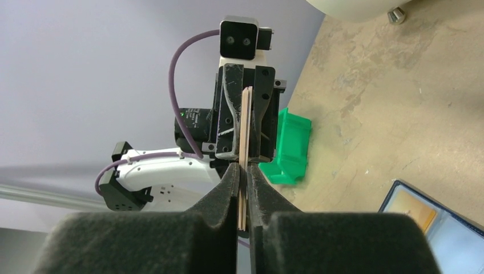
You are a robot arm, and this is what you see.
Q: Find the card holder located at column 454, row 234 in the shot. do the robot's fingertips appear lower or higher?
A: Higher.
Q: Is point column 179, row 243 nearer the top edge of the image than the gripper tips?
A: Nope.
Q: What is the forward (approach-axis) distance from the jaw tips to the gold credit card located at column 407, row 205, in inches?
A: 2.3 inches.
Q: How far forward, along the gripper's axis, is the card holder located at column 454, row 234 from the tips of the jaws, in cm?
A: 0.8 centimeters.
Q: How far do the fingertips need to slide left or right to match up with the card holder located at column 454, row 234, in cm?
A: 23.5 centimeters to the right.
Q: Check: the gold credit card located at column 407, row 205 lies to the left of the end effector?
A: Nope.
